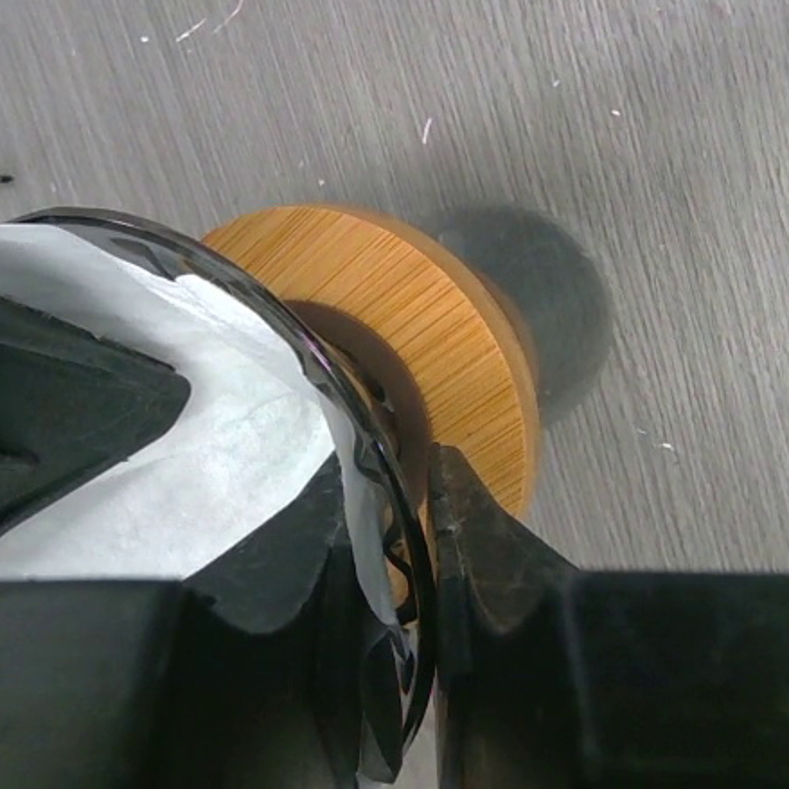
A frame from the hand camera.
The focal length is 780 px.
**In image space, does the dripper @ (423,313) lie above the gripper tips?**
yes

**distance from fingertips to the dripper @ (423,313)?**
1.2 in

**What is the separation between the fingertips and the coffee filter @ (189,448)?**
1.7 in

